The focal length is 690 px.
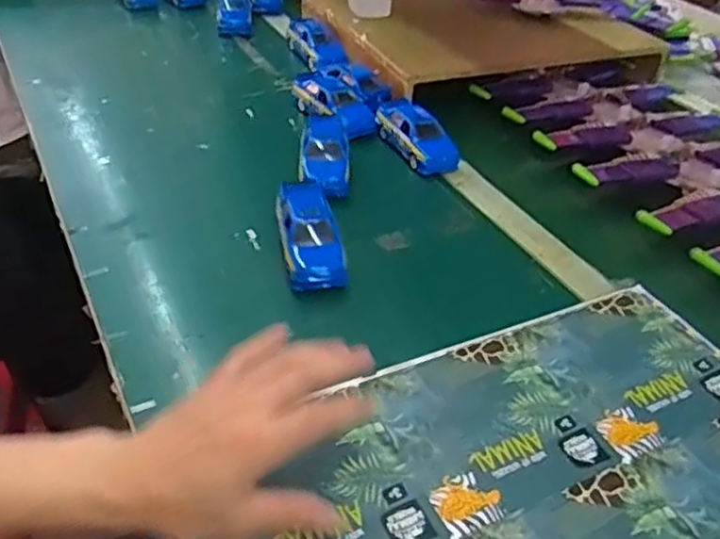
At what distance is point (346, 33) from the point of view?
0.991 m

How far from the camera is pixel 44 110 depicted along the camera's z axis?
873 millimetres

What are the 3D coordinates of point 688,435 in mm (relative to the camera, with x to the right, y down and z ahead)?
(247, 125, 522)

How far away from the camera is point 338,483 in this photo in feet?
1.535

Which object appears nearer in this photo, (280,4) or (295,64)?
(295,64)

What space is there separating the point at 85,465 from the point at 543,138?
2.152ft

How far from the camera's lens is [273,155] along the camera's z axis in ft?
2.646

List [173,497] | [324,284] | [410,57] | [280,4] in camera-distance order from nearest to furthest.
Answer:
[173,497] → [324,284] → [410,57] → [280,4]

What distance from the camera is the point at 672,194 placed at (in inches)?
30.91

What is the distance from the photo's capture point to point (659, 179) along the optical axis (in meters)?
0.792

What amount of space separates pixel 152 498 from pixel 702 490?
368 millimetres

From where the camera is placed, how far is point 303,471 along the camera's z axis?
477 millimetres

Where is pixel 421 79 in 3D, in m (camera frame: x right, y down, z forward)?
(0.076, -0.236, 0.863)

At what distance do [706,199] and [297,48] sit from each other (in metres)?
0.606

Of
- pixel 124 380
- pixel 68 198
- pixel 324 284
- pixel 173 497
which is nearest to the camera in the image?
pixel 173 497

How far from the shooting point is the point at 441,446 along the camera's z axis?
49.8 cm

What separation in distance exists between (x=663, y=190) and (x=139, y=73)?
70.5 centimetres

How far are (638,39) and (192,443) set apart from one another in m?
0.961

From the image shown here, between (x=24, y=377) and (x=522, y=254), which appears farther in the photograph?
(x=24, y=377)

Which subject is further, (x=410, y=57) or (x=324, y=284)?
(x=410, y=57)

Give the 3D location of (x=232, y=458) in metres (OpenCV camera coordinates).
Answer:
(-0.077, 0.114, 0.419)

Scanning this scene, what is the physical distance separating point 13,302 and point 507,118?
69.8cm

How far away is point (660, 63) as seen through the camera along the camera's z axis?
1043 millimetres
